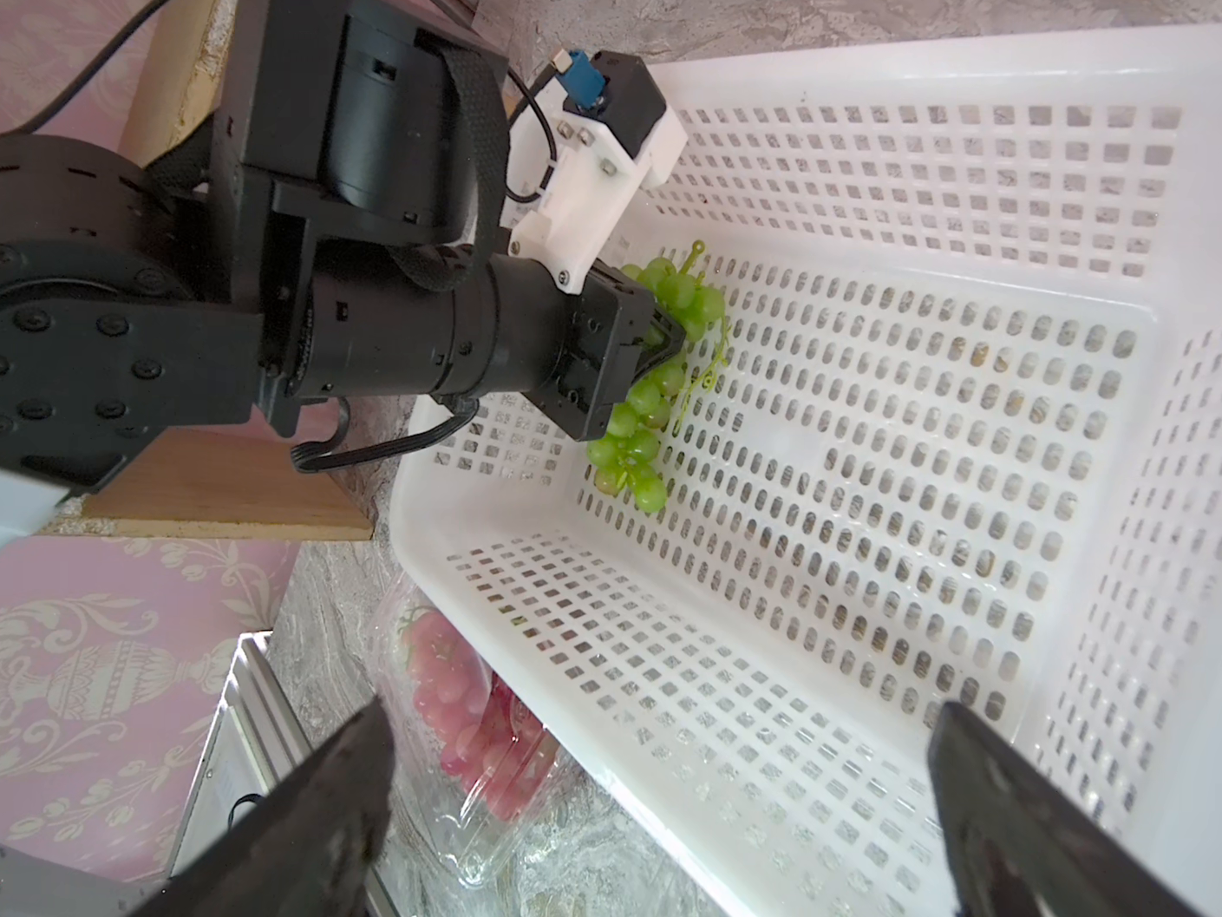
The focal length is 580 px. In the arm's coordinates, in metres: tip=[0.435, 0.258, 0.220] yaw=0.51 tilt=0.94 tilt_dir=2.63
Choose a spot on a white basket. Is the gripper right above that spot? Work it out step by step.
White basket: pixel (1035, 456)
Going straight down, the gripper lands at: (930, 650)
Error right in the image: about 0.051 m
Error up in the image: about 0.072 m
Image right, in the arm's axes = (cos(yaw), sin(yaw)) = (cos(0.51), sin(0.51)) = (0.873, 0.488)
Image up, in the arm's axes = (-sin(yaw), cos(yaw)) = (-0.488, 0.873)
Move = error right * image right + error up * image up = 0.051 * (0.873, 0.488) + 0.072 * (-0.488, 0.873) = (0.009, 0.088) m
Goal = tip + move = (0.435, 0.258) + (0.009, 0.088) = (0.444, 0.346) m
Length of the move = sqrt(0.009^2 + 0.088^2) = 0.088 m
Lined up (within 0.02 m)? 0.088 >= 0.02, so no
